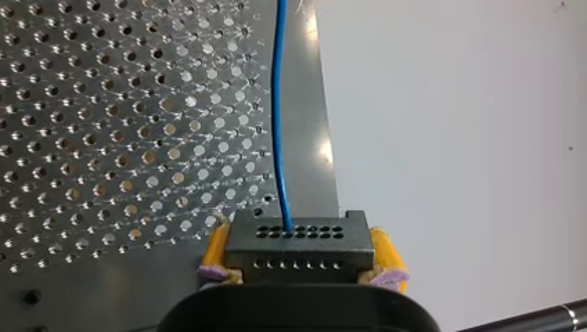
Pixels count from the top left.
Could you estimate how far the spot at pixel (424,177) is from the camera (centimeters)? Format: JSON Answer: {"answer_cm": 40.2}
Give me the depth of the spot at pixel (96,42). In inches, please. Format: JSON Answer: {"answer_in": 12.6}
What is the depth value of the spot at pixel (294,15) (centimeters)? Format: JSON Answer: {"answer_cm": 34.8}
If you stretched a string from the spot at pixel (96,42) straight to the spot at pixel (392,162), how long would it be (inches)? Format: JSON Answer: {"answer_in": 10.6}
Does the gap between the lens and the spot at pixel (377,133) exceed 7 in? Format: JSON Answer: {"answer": true}
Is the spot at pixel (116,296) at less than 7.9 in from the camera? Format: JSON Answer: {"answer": false}
